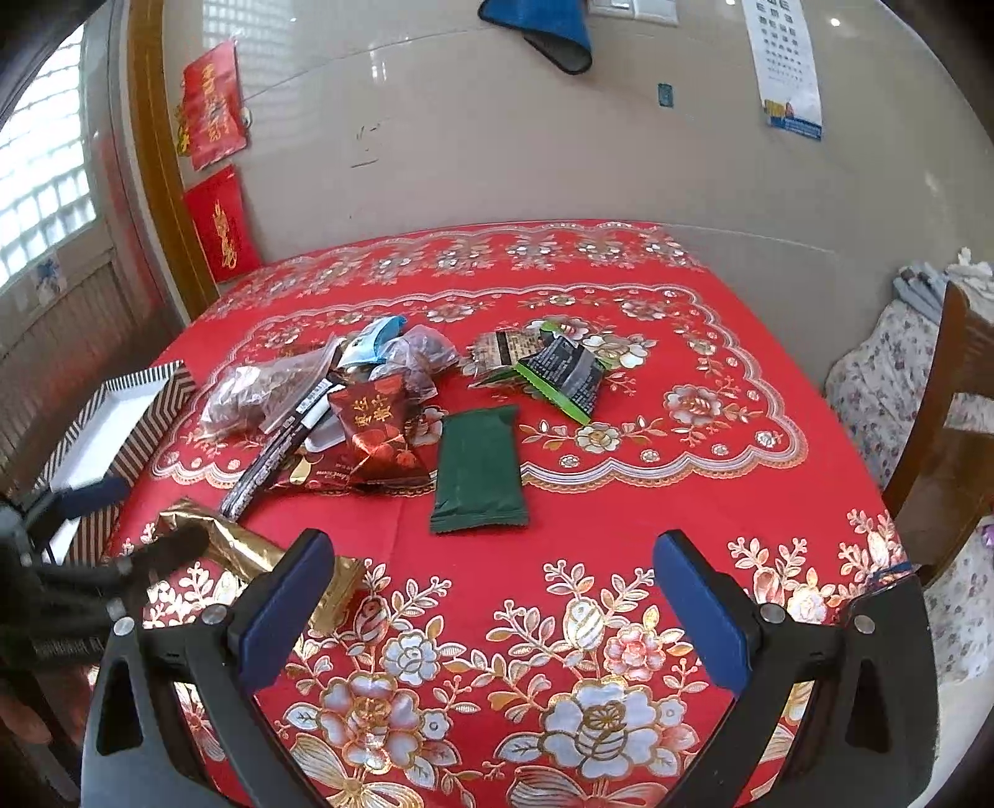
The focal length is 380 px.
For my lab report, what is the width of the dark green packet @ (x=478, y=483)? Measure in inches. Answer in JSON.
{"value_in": 1.9}
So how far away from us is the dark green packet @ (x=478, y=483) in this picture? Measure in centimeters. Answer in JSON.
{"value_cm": 21.3}
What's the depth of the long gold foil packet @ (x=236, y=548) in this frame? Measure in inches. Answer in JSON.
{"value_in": 6.3}
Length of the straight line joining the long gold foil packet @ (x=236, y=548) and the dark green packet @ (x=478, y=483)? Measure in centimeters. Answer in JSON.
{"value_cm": 14.1}
